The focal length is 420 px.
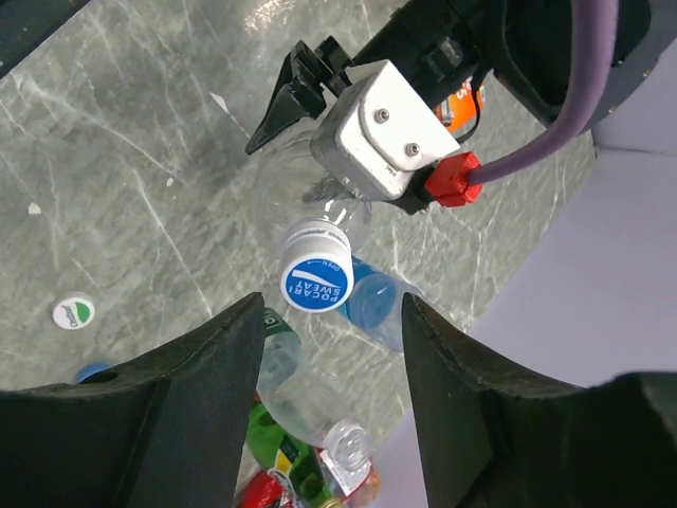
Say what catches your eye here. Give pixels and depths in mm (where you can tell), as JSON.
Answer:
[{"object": "clear bottle", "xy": [317, 205]}, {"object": "blue-and-white cap", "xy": [315, 278], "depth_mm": 164}]

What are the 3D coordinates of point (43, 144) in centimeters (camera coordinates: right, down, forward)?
(-23.6, -8.3, 32.1)

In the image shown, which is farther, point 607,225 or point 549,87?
point 607,225

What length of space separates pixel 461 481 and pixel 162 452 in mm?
51

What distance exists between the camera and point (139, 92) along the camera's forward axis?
0.346 meters

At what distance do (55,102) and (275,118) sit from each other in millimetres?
190

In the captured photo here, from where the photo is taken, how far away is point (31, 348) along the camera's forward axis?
0.363 m

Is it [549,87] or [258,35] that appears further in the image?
[258,35]

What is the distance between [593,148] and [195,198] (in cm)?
77.8

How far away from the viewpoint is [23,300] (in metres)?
0.347

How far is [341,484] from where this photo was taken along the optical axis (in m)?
0.586

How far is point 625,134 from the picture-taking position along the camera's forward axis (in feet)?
2.583

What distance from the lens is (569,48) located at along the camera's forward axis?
183 millimetres

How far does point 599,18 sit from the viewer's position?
8.2 cm

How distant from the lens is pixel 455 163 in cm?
17.3

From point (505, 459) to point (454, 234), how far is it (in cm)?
61.2

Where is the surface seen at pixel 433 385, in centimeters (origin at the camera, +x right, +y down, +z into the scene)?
(1.9, 2.9, 9.0)

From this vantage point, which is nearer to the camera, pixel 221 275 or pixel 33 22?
pixel 33 22
